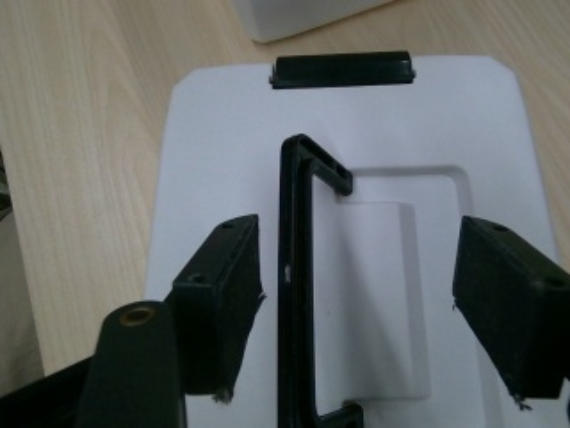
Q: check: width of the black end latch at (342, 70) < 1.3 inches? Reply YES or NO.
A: YES
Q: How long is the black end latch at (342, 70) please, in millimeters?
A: I'd say 69 millimeters.
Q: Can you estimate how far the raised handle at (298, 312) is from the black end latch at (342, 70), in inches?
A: I get 5 inches.
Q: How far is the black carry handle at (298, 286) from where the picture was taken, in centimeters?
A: That's 10 centimeters.
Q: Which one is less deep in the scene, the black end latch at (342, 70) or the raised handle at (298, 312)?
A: The raised handle is in front.
